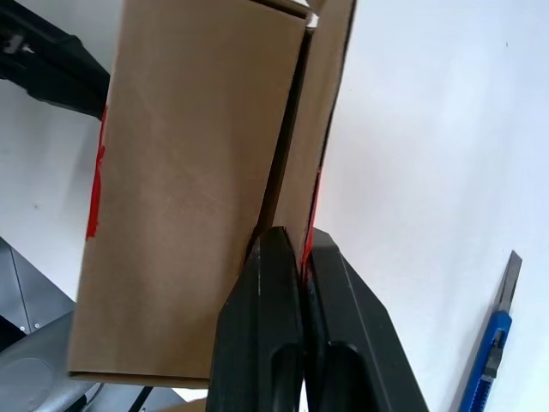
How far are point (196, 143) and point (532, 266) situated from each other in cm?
25.1

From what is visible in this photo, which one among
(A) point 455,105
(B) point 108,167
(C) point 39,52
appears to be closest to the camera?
(B) point 108,167

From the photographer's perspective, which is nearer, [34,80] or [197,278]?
[197,278]

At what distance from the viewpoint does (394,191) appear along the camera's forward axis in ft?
0.75

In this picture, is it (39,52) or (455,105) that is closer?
(39,52)

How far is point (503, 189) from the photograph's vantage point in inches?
9.10

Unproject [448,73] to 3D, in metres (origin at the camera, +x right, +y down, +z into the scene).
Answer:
(0.121, -0.086, 0.227)

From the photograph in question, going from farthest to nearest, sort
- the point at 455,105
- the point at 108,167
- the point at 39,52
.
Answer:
the point at 455,105, the point at 39,52, the point at 108,167

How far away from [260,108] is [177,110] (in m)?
0.03

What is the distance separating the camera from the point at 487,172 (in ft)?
0.76

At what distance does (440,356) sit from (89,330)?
0.753 ft

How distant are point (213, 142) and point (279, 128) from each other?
2.1 cm

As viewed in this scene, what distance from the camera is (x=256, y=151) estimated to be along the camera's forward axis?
0.350 feet

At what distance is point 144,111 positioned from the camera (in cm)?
10.0

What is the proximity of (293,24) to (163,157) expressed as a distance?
58 millimetres

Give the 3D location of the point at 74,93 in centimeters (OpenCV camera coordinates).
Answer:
(-9.5, -5.2, 16.5)

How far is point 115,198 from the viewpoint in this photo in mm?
97

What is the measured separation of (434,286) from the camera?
230 mm

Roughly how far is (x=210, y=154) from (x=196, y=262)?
33mm

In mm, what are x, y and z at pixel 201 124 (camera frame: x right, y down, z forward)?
(-21, -23, 104)

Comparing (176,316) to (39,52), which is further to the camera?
(39,52)

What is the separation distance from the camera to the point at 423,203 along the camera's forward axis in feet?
0.75

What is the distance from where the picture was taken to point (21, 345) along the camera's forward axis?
0.35 m
